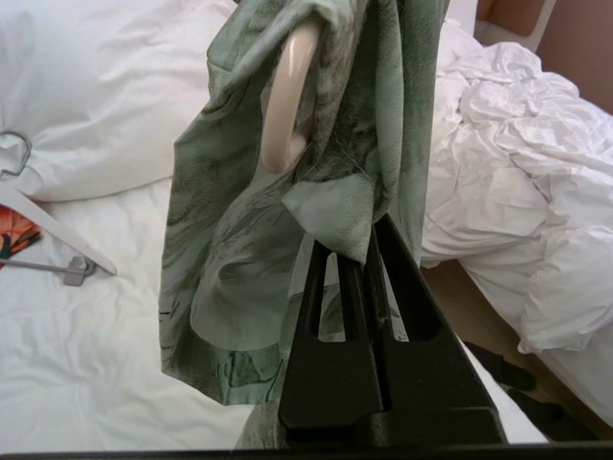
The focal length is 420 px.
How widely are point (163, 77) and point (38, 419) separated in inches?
24.85

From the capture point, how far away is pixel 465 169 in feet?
3.86

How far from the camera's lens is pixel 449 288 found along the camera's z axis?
5.056 feet

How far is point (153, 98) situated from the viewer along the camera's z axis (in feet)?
2.68

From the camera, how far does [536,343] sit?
3.117 feet

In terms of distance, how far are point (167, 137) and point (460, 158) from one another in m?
0.80

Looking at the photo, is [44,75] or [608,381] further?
[608,381]

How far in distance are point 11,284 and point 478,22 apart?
8.141 feet

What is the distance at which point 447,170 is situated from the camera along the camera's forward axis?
1.20 meters

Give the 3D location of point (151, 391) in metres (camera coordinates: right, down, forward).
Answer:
(-0.214, 0.223, 0.570)

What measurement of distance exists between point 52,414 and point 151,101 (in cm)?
56.5

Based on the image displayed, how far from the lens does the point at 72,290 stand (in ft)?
2.22

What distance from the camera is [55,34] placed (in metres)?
0.73

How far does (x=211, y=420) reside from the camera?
0.55 metres

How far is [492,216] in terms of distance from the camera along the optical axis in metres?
1.08

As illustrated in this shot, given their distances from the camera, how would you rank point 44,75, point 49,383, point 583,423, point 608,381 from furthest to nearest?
point 583,423 > point 608,381 > point 44,75 > point 49,383

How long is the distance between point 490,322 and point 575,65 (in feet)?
4.83

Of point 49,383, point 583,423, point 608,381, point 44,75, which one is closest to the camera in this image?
point 49,383

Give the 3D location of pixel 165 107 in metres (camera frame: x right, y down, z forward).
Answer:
(-0.283, -0.247, 0.836)

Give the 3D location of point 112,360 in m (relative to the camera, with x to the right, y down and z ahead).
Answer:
(-0.279, 0.187, 0.594)

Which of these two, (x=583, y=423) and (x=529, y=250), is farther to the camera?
(x=583, y=423)

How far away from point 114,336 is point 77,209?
0.31 m
